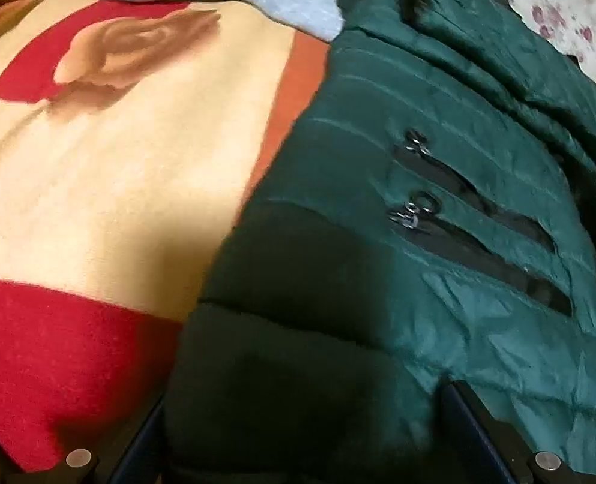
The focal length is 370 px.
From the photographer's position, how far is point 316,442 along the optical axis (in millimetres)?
87

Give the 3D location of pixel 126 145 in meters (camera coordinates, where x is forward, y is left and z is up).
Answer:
(0.140, 0.071, 0.042)

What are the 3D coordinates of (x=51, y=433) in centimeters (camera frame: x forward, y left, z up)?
(8.6, 7.9, -5.6)

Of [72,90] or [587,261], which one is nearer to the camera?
[72,90]

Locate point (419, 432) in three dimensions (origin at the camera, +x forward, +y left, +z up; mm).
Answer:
(96, -37, -56)

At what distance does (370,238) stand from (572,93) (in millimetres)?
288

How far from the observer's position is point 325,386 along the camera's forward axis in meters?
0.095

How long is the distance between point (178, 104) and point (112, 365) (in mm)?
116

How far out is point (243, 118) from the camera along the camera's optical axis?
0.564 ft

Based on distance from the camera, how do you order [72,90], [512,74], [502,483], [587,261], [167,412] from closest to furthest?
[502,483], [167,412], [72,90], [587,261], [512,74]

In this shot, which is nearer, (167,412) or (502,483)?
(502,483)

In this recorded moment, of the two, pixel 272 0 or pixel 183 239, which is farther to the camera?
pixel 272 0

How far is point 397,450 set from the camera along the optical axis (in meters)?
0.092

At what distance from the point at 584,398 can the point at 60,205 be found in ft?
0.769

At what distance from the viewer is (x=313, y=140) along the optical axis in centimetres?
14.5

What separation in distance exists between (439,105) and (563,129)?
161mm

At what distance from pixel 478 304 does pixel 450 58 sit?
20.9 centimetres

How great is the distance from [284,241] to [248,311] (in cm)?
2.6

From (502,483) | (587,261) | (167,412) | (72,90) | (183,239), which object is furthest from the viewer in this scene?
(587,261)

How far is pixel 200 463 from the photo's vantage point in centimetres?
8.0

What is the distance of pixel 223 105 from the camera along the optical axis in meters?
0.169

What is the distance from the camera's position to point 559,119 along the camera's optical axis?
0.829 feet

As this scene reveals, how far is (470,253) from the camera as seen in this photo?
142 mm
